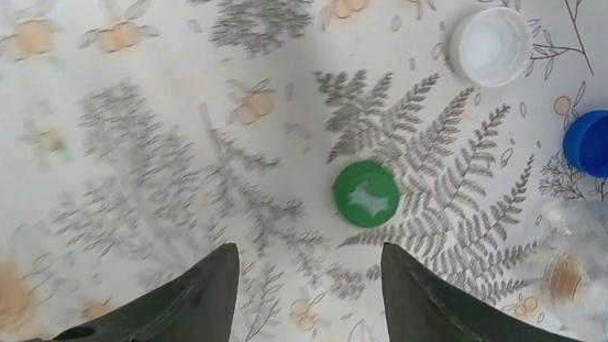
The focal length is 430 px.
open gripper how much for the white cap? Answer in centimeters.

3.3cm

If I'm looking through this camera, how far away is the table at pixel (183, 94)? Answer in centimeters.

18.6cm

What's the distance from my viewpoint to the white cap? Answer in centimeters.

18.3cm

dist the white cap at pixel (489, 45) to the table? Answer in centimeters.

13.3cm

